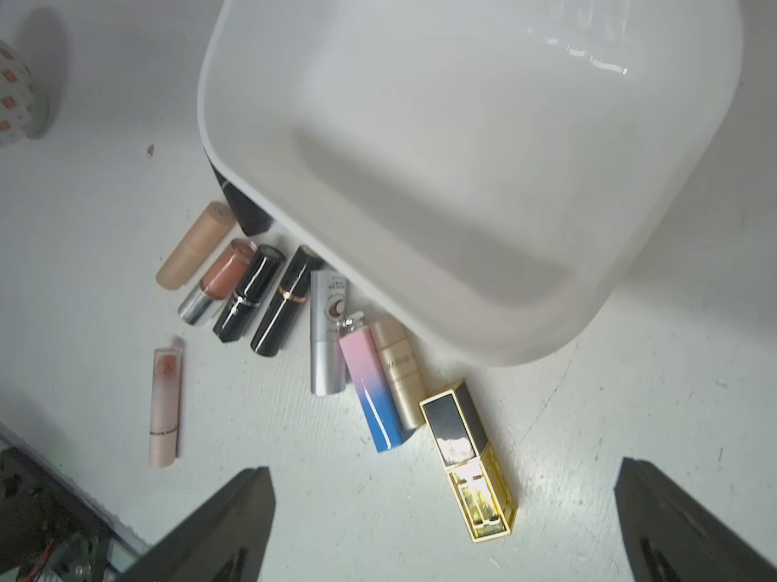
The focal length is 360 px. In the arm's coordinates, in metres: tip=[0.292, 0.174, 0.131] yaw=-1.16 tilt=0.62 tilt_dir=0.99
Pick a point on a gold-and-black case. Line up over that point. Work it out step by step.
Gold-and-black case: pixel (467, 460)
Going straight down, the gripper lands at: (500, 376)
Offset right in the picture ≈ -0.016 m
Offset up in the picture ≈ -0.042 m
Picture right, in the arm's axes = (cos(yaw), sin(yaw)) = (cos(-1.16), sin(-1.16)) = (0.399, -0.917)
Picture up, in the arm's axes = (-sin(yaw), cos(yaw)) = (0.917, 0.399)
Move = offset right × picture right + offset up × picture up = -0.016 × (0.399, -0.917) + (-0.042) × (0.917, 0.399) = (-0.045, -0.002) m
Target = tip + move = (0.292, 0.174) + (-0.045, -0.002) = (0.247, 0.172) m
Distance to move = √((-0.045)² + (-0.002)²) = 0.045 m
Lined up to begin with (within 0.02 m)? 0.045 ≥ 0.02, so no
